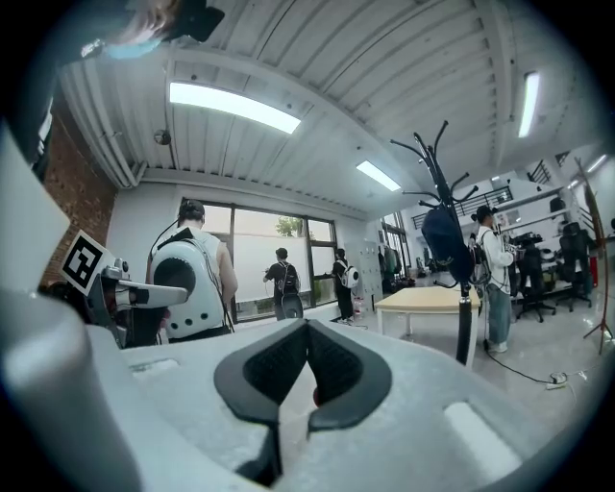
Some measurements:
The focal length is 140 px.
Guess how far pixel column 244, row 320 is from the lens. 7.5 ft
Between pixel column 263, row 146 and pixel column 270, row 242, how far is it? 5.7 ft
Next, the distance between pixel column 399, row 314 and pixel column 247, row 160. 13.5 ft
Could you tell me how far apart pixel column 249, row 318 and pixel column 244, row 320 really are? 0.3 ft
